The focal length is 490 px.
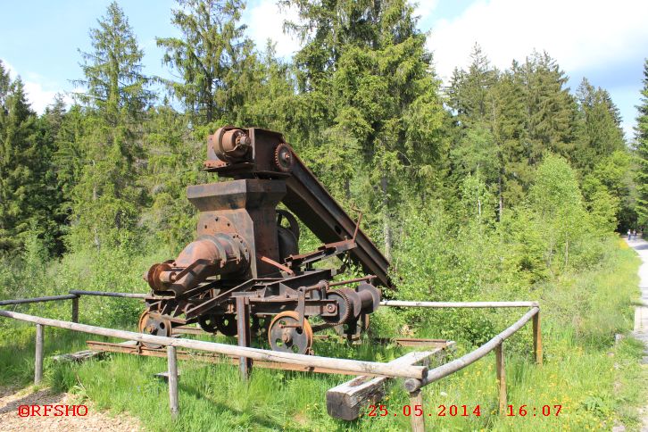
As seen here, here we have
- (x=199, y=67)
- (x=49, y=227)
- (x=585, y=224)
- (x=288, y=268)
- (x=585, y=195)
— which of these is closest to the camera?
(x=288, y=268)

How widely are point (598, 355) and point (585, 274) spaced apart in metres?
12.7

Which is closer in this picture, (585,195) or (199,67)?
(199,67)

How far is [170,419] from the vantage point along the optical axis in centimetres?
406

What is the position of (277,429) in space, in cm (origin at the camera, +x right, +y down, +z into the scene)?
(-39, 176, 402)

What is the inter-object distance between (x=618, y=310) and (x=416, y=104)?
9549 mm

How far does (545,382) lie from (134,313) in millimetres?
6650

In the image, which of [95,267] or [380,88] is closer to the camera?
[95,267]

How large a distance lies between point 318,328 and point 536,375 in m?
2.44

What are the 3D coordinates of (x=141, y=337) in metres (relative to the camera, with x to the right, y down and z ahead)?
(-1.59, 1.06, 4.26)

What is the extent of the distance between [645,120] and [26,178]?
152ft

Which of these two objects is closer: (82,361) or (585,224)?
(82,361)

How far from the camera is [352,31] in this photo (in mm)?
18391

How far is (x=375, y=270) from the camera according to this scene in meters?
7.80

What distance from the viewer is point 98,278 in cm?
1024

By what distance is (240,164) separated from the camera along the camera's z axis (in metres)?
5.54

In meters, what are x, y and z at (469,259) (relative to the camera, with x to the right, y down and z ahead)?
(2.36, 0.70, 7.92)

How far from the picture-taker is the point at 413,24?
60.2 ft

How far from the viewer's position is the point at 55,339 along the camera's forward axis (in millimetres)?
7227

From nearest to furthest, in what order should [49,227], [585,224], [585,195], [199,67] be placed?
[199,67]
[585,224]
[49,227]
[585,195]

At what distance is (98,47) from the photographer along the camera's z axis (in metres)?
23.3

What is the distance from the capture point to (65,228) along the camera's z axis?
98.1 feet

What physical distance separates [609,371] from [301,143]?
13.7 metres
